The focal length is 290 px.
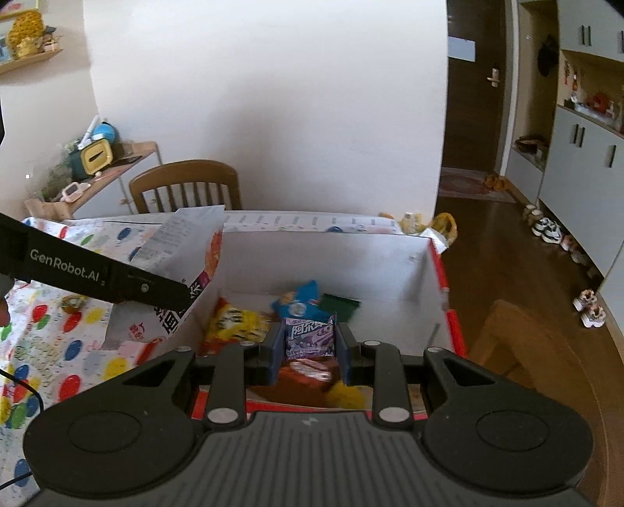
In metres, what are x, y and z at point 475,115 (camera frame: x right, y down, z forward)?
(1.553, -1.356, 2.159)

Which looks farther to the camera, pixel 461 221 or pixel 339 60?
pixel 461 221

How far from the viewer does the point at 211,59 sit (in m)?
0.92

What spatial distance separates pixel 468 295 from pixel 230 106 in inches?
56.63

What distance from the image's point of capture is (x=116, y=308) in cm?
14.0

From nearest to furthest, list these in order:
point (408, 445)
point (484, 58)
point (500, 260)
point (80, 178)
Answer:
point (408, 445)
point (80, 178)
point (500, 260)
point (484, 58)

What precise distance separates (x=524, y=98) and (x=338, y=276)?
279.1cm

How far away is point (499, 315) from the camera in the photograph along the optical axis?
0.35 metres

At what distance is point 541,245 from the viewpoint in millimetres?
1596

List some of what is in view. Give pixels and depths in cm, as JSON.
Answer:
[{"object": "wooden chair", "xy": [185, 185], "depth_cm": 94.1}, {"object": "small purple candy packet", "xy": [309, 337], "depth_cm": 13.7}, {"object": "blue packet", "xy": [298, 304], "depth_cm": 33.8}, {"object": "small wrapped snack", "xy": [72, 302], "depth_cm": 38.3}, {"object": "yellow packet", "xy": [238, 323], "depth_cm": 29.2}]

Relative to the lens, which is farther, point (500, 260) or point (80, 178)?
point (500, 260)

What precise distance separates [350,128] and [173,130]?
781mm

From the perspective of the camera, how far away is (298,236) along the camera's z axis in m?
0.35

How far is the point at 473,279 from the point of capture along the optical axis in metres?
1.43

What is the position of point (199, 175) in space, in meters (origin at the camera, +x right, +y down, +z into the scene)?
(-0.354, -0.278, 0.874)

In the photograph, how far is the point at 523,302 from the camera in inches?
49.09

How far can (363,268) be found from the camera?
0.37m

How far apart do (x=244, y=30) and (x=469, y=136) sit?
7.619 ft
